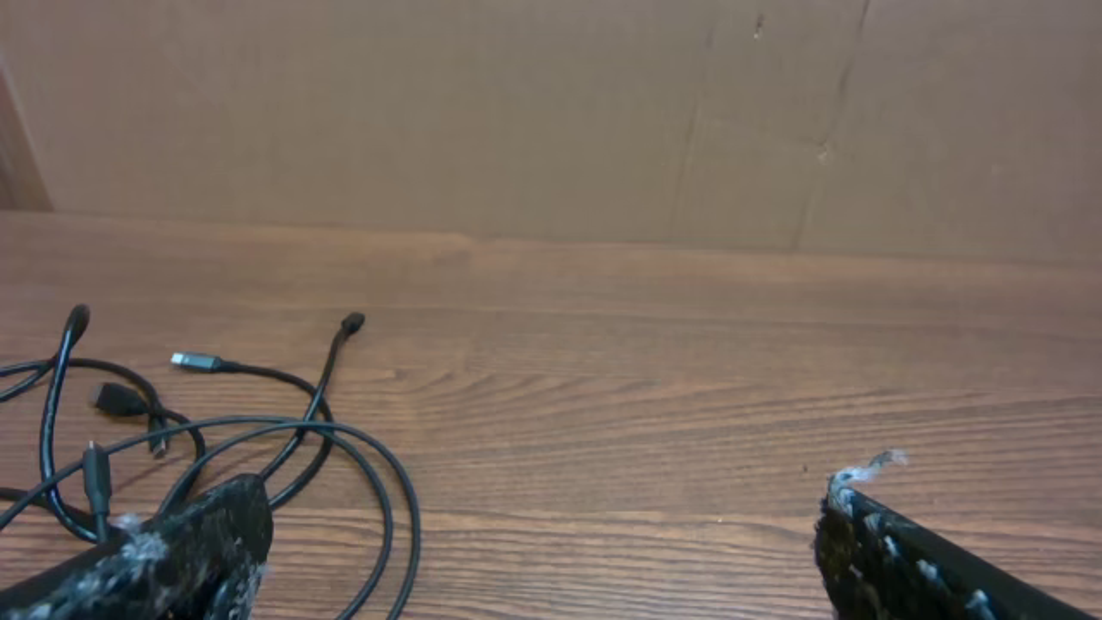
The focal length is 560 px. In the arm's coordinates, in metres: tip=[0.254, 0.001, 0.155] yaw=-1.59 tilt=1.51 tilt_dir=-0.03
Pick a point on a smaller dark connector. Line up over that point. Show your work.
Smaller dark connector: at (97, 464)
Spot straight below the gripper: below the image
Gap right in the image ≈ -0.198 m
Gap up in the image ≈ 0.118 m
Image right, in the arm's axes = (cos(yaw), sin(yaw)) = (cos(-1.59), sin(-1.59)) = (-0.019, -1.000)
Image up, in the arm's axes = (-sin(yaw), cos(yaw)) = (1.000, -0.019)
Move = gap right × image right + gap up × image up = -0.198 × (-0.019, -1.000) + 0.118 × (1.000, -0.019) = (0.122, 0.196) m
Goal = tip + move = (0.254, 0.001) + (0.122, 0.196) = (0.376, 0.197) m
Length of the move = √(0.122² + 0.196²) = 0.231 m
Already lined up (within 0.02 m)? 0.231 ≥ 0.02, so no
